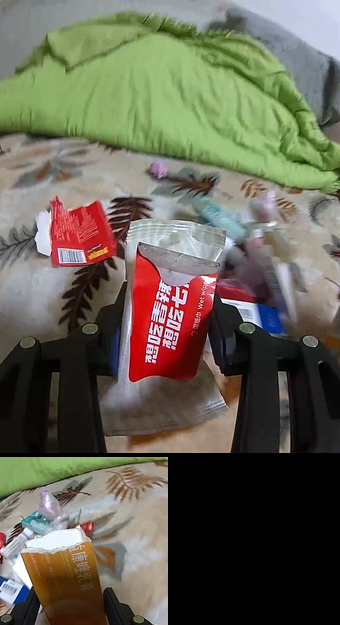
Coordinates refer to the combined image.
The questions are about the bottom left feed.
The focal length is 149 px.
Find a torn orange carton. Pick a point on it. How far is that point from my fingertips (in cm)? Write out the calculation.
Where the fingertips would meet: pixel (72, 592), depth ≈ 12.9 cm
Torn orange carton: pixel (71, 585), depth ≈ 9.6 cm
Forward = object depth − fingertip depth = 9.6 − 12.9 = -3.3 cm
Right of the fingertips ≈ -0.1 cm
Down from the fingertips ≈ -1.4 cm
Total distance = √(forward² + right² + down²) = √((-3.3)² + (-0.1)² + (-1.4)²) = 3.6 cm
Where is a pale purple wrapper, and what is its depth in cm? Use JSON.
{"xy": [49, 505], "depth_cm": 20.6}
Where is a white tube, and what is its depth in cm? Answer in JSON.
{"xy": [17, 544], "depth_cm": 17.7}
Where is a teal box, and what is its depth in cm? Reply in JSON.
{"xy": [36, 523], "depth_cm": 25.3}
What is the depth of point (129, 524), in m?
0.222
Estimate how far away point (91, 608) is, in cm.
10.3
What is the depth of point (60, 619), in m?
0.105
